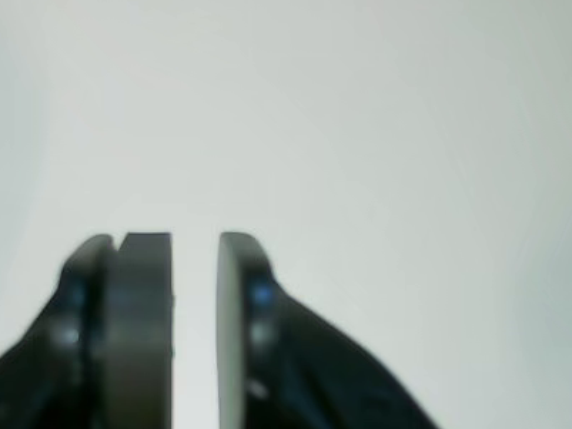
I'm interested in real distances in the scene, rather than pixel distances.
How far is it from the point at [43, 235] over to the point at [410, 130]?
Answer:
~11.4 centimetres
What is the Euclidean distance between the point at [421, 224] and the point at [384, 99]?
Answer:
~4.5 centimetres
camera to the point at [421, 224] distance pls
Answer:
~23.1 centimetres
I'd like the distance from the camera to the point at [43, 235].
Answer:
~21.6 centimetres
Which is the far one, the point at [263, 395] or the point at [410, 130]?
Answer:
The point at [410, 130]
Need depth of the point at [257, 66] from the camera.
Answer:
~25.4 centimetres
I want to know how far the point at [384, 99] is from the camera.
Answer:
~25.3 centimetres
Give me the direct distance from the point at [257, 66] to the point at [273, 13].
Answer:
~2.2 centimetres
